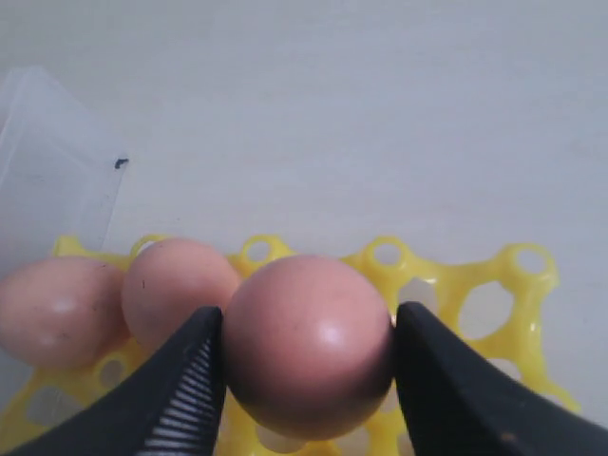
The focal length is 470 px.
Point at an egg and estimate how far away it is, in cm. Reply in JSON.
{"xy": [307, 330], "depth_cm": 9.7}
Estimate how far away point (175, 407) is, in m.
0.080
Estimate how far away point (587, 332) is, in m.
0.190
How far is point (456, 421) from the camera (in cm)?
7.8
